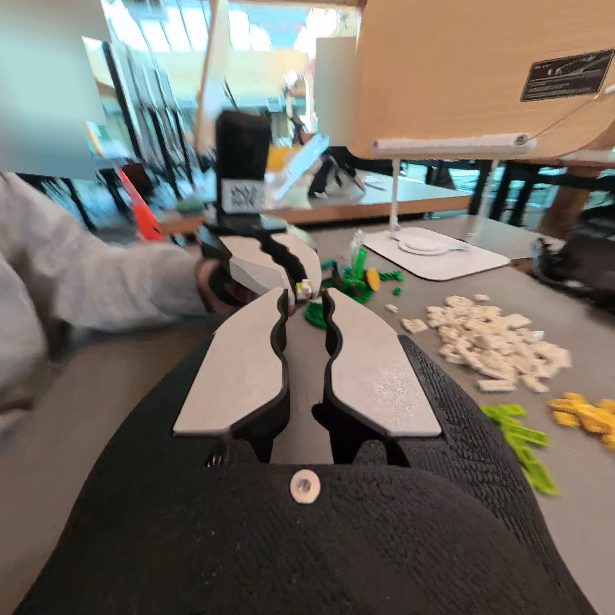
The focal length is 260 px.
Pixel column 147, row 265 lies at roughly 27.6 cm from the camera.
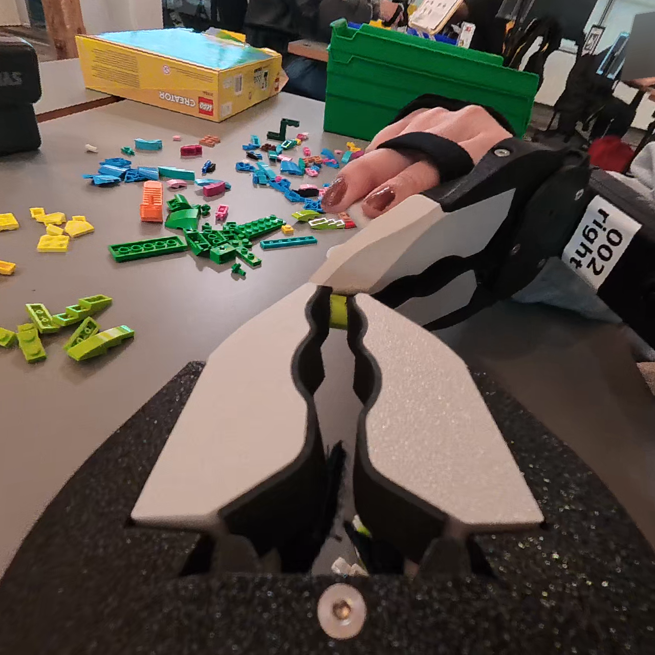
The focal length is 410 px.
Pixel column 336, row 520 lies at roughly 16.9 cm from the camera.
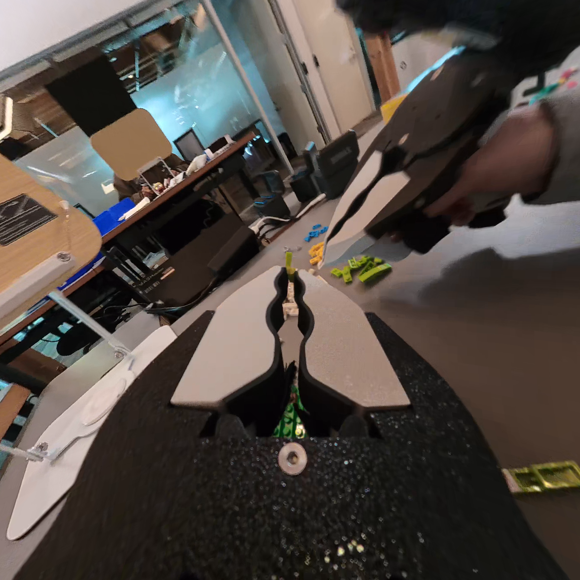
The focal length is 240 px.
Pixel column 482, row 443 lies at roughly 5.6 cm from the camera.
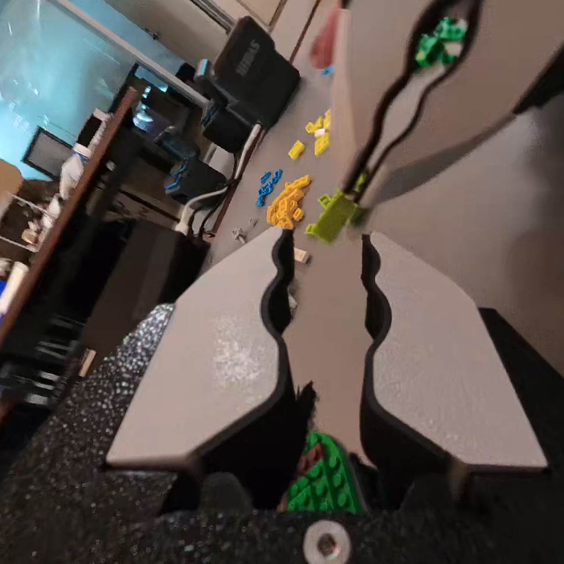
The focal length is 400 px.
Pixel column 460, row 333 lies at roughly 8.4 cm from the camera.
